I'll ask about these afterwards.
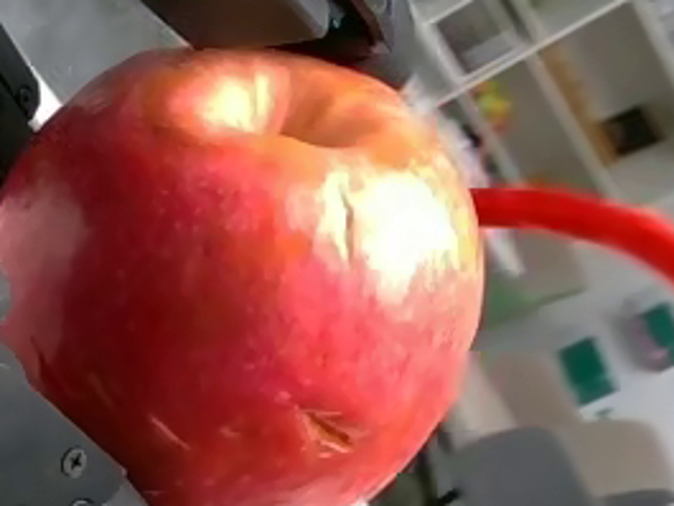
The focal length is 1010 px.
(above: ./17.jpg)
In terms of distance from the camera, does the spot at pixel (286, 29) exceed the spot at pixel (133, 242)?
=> Yes
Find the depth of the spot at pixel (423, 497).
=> About 3.4 meters
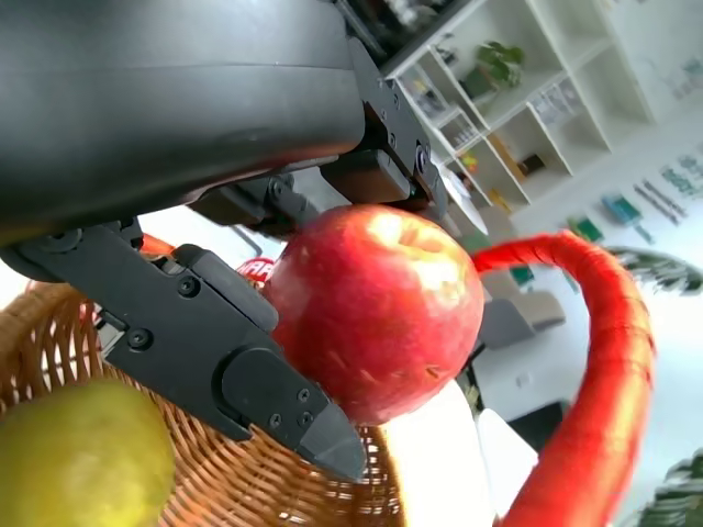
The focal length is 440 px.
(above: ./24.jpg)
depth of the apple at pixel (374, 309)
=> About 0.1 meters
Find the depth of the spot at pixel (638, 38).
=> About 2.8 meters
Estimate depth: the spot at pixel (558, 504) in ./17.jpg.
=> About 2.7 meters
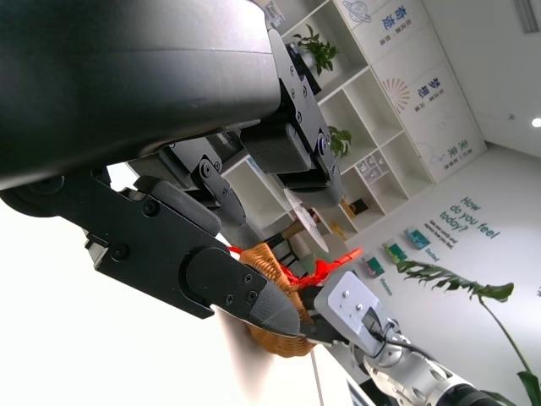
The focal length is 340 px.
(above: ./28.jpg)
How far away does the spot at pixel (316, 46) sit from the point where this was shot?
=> About 3.3 meters
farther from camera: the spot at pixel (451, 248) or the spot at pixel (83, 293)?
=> The spot at pixel (451, 248)
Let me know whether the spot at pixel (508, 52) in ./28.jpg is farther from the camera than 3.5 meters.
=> No
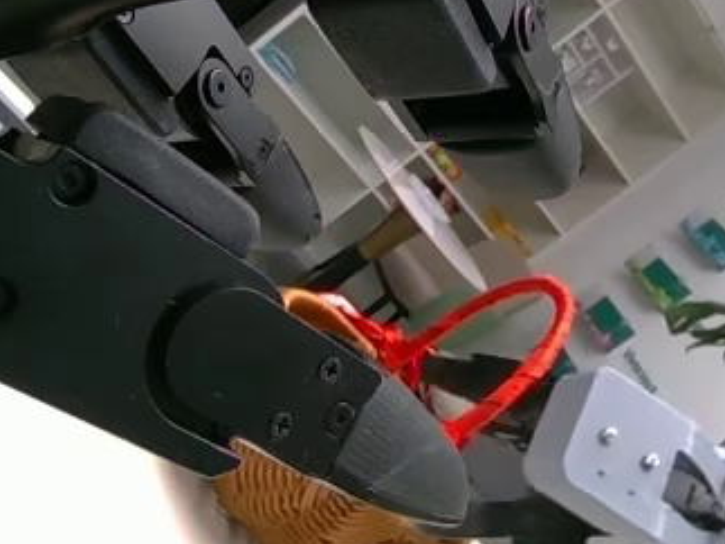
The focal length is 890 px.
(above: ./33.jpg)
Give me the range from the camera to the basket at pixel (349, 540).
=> About 0.4 meters
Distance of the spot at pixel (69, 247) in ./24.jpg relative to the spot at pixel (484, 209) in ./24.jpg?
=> About 3.5 meters
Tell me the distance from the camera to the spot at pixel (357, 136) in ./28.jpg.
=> About 3.8 meters
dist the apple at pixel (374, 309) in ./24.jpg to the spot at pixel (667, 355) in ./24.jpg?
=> About 2.7 meters
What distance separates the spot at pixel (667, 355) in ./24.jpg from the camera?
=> About 2.2 meters
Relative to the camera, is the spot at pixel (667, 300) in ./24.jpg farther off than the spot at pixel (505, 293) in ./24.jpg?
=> No
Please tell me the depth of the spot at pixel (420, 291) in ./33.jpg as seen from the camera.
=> About 3.3 meters
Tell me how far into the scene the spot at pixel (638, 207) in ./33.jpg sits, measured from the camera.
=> About 3.8 meters
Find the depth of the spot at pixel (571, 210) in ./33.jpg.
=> About 4.0 meters
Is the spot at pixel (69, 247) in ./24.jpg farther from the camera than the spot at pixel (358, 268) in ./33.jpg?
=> No
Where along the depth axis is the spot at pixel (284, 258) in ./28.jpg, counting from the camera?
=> About 3.6 meters
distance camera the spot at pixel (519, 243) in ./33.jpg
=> About 3.9 meters
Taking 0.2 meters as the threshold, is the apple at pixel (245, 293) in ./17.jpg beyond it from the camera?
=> No
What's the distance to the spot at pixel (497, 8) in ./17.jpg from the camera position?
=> About 3.5 meters
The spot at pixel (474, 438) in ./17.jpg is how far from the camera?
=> About 2.7 meters
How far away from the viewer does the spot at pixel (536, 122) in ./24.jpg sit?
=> About 3.3 meters
